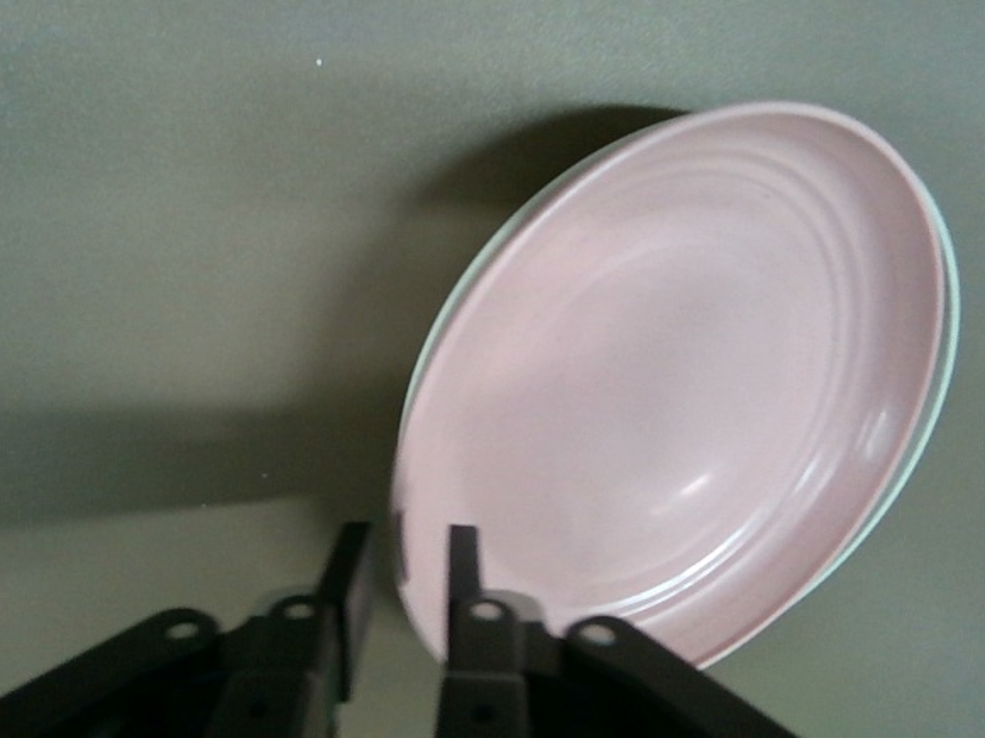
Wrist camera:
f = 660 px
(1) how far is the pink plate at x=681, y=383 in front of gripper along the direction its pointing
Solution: 47 mm.
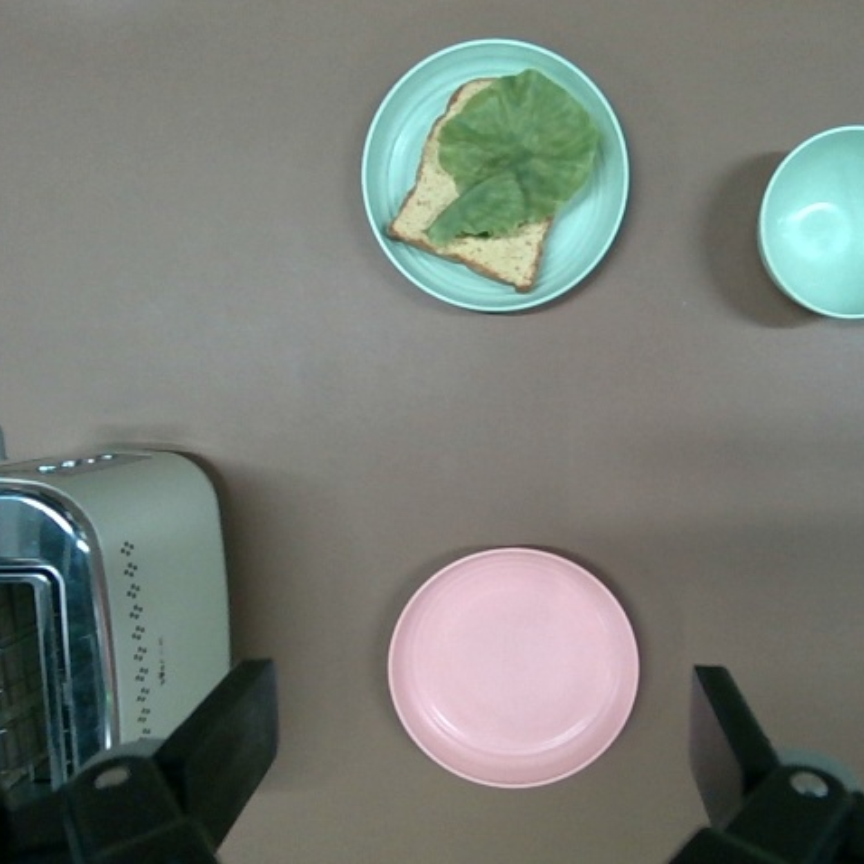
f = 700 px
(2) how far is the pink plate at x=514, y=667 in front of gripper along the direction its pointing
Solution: 395 mm.
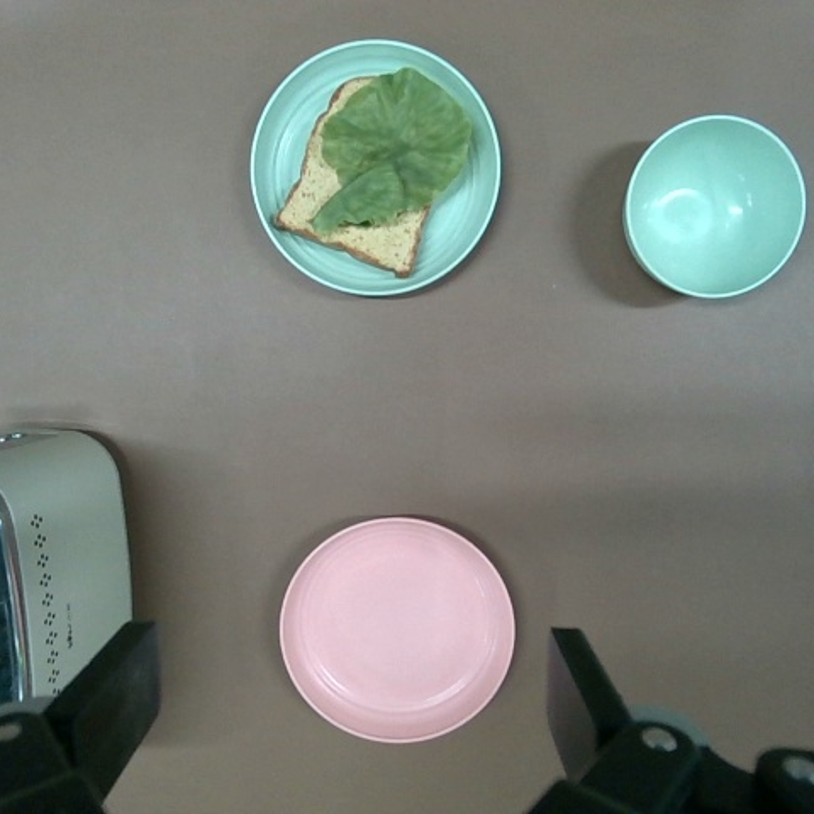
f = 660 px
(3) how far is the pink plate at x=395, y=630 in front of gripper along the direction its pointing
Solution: 395 mm.
